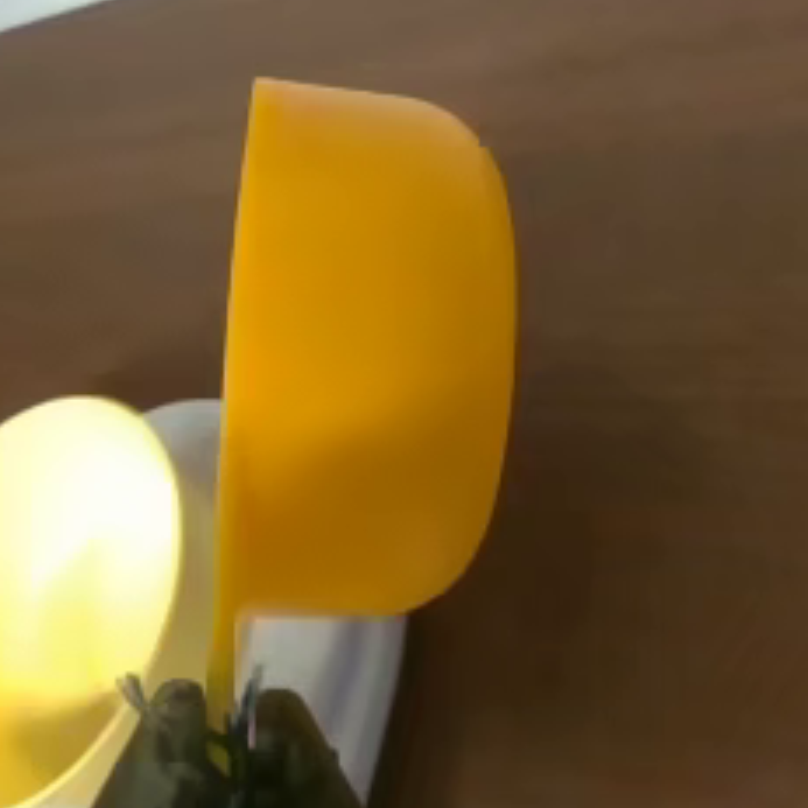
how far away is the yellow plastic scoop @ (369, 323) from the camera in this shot ~0.110 m
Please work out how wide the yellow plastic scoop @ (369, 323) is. ~0.028 m
